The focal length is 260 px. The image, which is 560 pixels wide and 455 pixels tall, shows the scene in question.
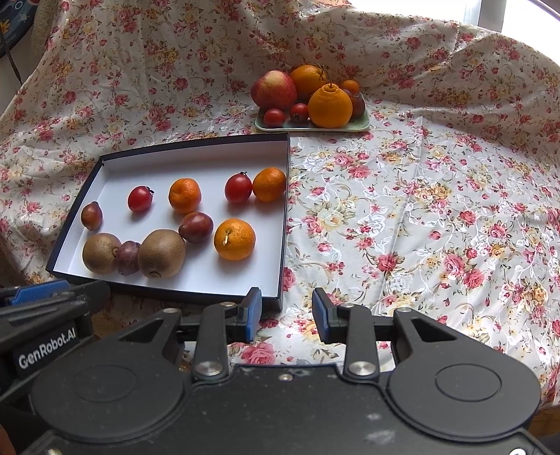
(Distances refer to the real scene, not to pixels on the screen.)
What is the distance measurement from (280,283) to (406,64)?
0.42 metres

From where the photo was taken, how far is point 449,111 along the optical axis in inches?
14.23

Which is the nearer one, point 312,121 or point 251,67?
point 312,121

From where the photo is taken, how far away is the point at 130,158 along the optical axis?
343mm

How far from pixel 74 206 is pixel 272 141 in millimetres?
305

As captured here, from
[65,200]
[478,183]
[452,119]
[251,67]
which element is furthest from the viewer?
[251,67]

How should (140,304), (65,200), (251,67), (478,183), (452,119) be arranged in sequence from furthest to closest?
(251,67), (452,119), (65,200), (478,183), (140,304)

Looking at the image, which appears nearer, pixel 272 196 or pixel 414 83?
pixel 272 196

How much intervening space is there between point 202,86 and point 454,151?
454mm

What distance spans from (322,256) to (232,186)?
125 millimetres

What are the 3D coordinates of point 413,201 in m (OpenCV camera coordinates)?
(0.153, -0.034, 0.289)

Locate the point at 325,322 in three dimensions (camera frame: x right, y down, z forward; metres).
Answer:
(0.014, 0.034, 0.092)

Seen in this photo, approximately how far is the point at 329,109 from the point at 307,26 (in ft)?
0.64

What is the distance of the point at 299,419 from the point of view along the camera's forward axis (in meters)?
0.04

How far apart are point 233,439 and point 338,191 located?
0.29 m

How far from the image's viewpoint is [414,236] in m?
0.26

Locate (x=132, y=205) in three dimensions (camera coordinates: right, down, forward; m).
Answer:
(-0.199, -0.030, 0.294)

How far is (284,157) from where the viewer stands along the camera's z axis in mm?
334

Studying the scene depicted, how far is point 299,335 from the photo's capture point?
212mm

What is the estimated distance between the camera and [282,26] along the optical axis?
14.82 inches

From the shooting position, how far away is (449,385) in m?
0.04

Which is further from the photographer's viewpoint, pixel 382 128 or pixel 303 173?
pixel 382 128

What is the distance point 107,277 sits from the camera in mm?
258
